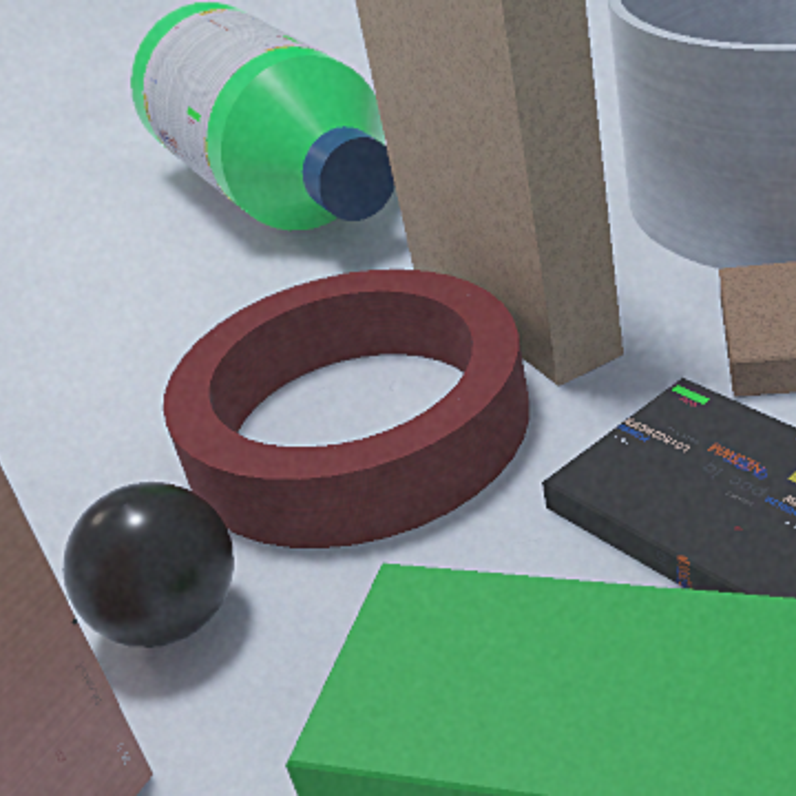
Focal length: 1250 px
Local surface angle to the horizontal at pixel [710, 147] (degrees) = 90
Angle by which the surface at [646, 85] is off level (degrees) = 89
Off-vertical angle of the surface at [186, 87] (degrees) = 40
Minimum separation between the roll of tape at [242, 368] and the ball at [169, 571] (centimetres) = 1.2
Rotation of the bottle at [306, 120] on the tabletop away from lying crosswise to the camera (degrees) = 60
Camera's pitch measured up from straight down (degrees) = 55
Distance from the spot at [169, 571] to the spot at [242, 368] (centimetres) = 10.3
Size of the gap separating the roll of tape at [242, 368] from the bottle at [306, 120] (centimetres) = 4.1
